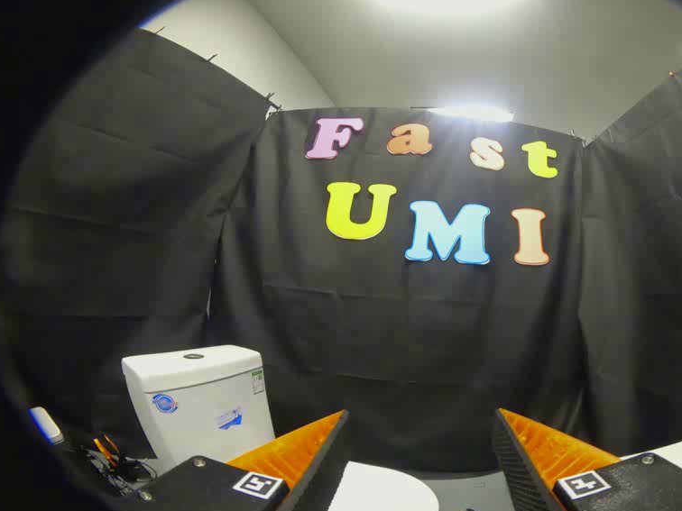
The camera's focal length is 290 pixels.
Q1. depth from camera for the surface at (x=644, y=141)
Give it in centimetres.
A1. 57.4

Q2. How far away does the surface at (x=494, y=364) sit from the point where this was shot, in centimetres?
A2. 101.3

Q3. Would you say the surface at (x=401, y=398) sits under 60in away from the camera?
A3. Yes

